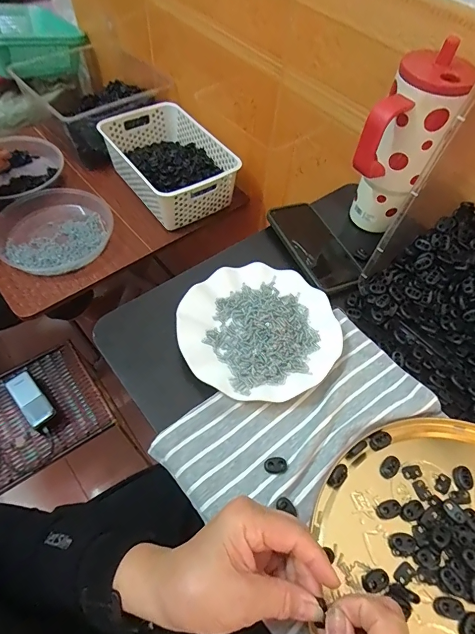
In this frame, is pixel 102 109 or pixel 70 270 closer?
pixel 70 270

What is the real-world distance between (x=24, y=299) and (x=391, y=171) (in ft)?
2.23

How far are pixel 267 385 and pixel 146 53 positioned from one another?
1187 millimetres

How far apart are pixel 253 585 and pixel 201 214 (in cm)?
75.0

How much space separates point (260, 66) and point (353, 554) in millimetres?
744

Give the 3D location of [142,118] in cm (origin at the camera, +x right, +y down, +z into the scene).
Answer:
(-23.6, -49.1, 94.1)

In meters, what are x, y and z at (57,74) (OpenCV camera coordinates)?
(-0.583, -0.785, 1.232)

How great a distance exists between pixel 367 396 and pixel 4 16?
5.823 ft

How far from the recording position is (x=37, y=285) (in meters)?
0.76

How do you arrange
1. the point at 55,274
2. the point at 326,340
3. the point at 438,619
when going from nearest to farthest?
the point at 438,619 → the point at 326,340 → the point at 55,274

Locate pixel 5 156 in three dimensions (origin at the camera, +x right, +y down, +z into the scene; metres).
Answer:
(-0.509, -0.352, 0.836)

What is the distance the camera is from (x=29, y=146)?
0.95 meters

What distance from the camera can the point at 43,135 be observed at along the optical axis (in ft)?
3.49

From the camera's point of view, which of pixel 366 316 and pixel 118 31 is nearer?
pixel 366 316

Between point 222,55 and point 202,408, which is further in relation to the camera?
point 222,55

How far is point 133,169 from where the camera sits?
0.87 meters

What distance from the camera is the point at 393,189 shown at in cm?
50.4

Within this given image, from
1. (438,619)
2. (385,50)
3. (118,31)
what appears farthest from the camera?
(118,31)

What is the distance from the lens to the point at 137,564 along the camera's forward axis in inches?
10.69

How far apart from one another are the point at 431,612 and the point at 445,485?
10.8 cm

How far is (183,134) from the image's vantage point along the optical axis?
0.97m

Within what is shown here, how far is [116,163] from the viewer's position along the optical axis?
0.91 metres

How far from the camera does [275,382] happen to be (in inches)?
16.19
